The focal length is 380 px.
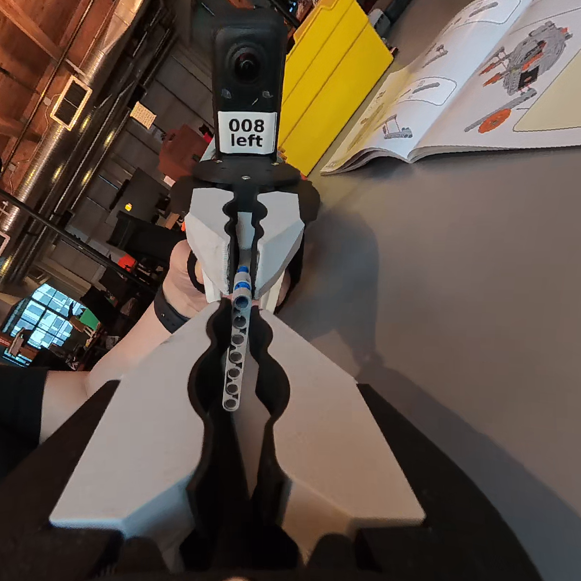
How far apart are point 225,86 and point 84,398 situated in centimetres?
33.2

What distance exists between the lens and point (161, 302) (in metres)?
0.345

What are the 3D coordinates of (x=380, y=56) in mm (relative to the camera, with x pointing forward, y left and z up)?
(495, -95, 261)

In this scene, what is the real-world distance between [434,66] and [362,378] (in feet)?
0.816

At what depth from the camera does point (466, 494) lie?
6.8cm

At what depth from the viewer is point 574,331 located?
0.134 meters

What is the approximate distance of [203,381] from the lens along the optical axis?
9.6 cm

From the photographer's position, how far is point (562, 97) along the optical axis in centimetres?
20.9

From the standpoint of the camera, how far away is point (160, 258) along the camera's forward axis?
2220 mm

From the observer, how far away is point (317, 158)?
511mm

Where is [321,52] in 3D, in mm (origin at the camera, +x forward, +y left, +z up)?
(470, -26, 258)

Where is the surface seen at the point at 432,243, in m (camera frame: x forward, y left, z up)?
(0.223, -0.074, 0.022)

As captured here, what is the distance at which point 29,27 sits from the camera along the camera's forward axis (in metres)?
4.440

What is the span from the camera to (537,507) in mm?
109
